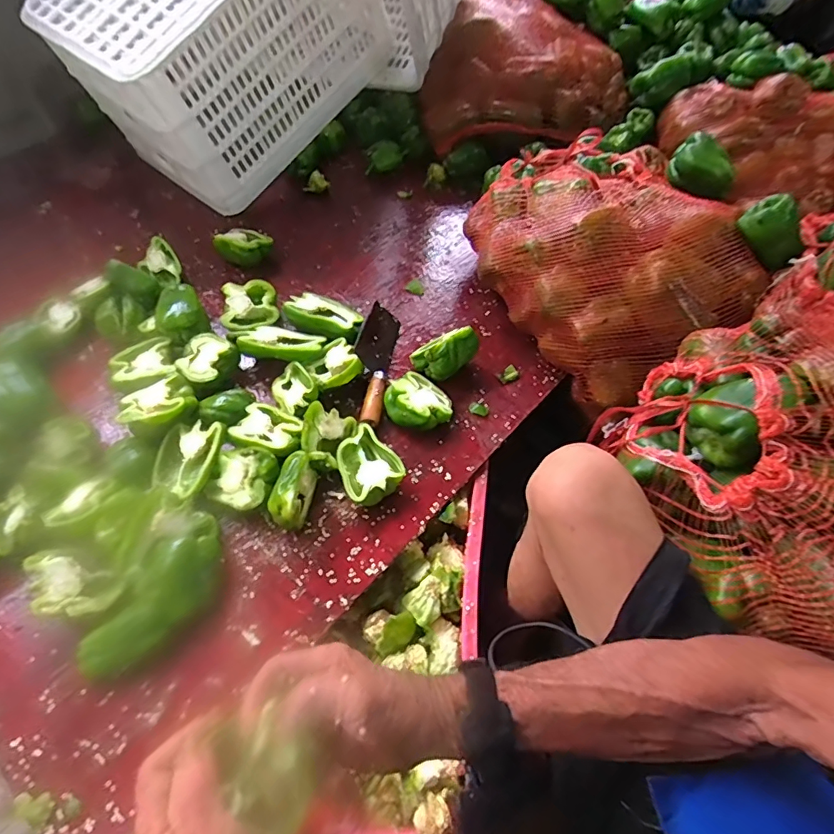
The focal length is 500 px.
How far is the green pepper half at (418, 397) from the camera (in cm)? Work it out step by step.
Opposite edges: (383, 401), (452, 402)
Real span ≈ 9.9 cm
Apparent span = √((452 − 383)² + (402 − 401)²) = 69 px
Distance = focal length × real span ÷ apparent span = 500 × 9.9 ÷ 69 = 71.7 cm
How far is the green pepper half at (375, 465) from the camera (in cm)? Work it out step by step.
Opposite edges: (341, 441), (391, 494)
Real span ≈ 9.7 cm
Apparent span = √((391 − 341)² + (494 − 441)²) = 73 px
Distance = focal length × real span ÷ apparent span = 500 × 9.7 ÷ 73 = 66.4 cm
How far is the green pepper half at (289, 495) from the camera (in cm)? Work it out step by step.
Opposite edges: (306, 453), (280, 527)
Real span ≈ 9.7 cm
Apparent span = √((306 − 280)² + (527 − 453)²) = 78 px
Distance = focal length × real span ÷ apparent span = 500 × 9.7 ÷ 78 = 62.2 cm
